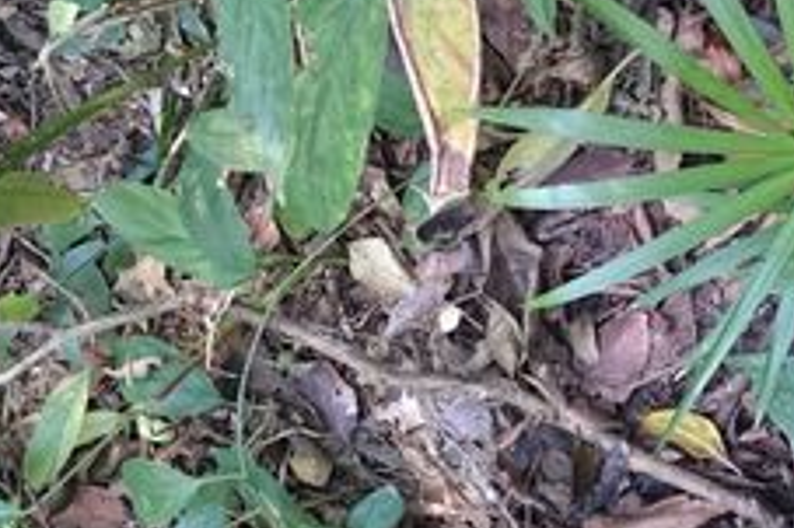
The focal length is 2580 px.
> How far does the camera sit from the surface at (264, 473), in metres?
Approximately 1.465 metres.
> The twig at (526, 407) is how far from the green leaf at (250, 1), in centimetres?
Approximately 34.3 centimetres.
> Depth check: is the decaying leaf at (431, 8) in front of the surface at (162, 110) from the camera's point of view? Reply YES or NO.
YES.
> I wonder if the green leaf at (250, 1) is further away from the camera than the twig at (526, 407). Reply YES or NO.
NO.
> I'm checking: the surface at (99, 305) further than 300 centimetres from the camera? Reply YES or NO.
NO.
